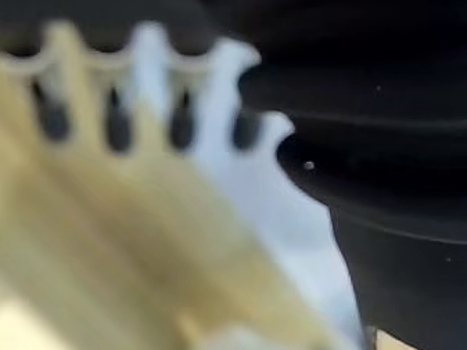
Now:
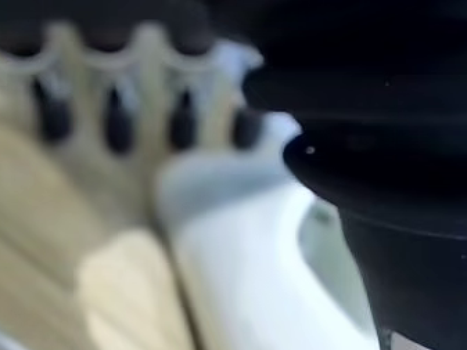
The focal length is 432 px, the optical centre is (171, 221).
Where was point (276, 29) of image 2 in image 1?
on the gripper
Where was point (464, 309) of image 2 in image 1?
on the gripper
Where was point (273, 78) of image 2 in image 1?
on the gripper
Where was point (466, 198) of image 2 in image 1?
on the gripper
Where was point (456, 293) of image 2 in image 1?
on the gripper
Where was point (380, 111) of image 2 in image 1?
on the gripper
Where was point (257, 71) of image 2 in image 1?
on the gripper
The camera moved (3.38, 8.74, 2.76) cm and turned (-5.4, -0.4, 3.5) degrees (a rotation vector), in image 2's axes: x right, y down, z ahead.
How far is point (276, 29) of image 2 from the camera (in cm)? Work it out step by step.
Same point in image 1: it moves with the camera, so can't triangulate
Estimated depth ≈ 7.0 cm
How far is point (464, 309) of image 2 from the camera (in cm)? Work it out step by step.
Same point in image 1: it moves with the camera, so can't triangulate
Estimated depth ≈ 8.6 cm
